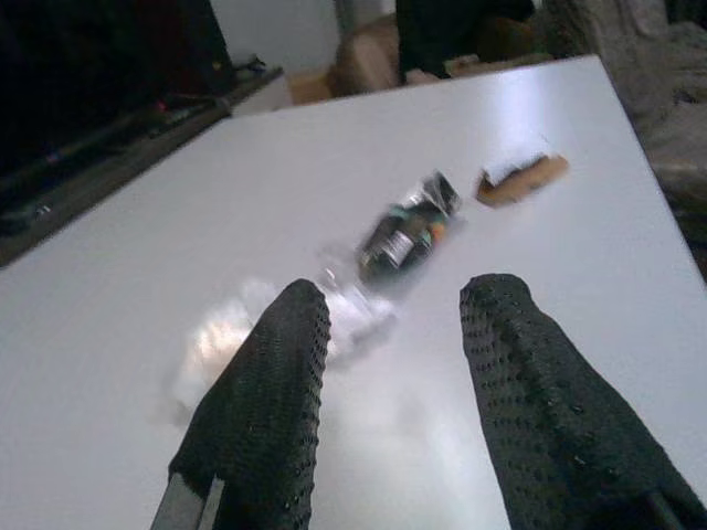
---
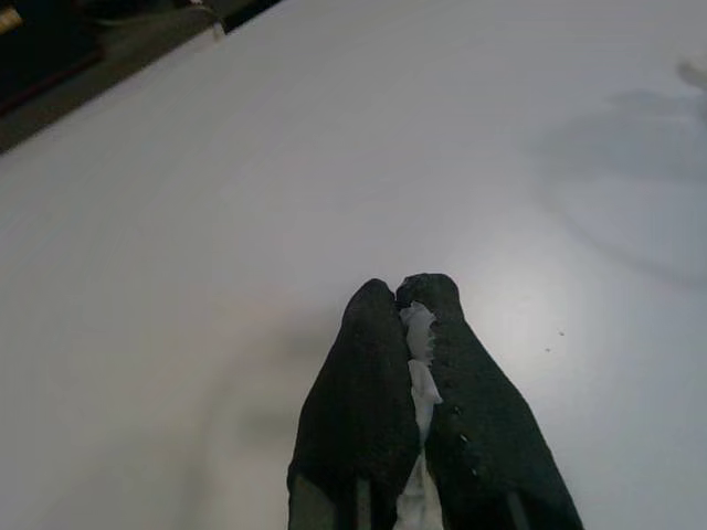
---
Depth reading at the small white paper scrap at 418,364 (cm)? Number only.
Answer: 6.8
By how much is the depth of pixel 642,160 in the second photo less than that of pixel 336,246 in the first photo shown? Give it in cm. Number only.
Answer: 15.2
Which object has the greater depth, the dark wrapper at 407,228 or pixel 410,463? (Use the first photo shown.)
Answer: dark wrapper at 407,228
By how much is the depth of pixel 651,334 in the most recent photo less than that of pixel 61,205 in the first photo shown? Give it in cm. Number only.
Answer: 83.4
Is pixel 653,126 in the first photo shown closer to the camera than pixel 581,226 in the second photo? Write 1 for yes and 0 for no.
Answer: 0
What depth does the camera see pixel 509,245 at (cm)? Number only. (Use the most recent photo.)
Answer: 21.7
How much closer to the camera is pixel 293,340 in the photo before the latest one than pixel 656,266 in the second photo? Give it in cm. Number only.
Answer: 11.8
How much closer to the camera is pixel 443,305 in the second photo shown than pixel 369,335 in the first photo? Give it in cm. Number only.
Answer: 20.4
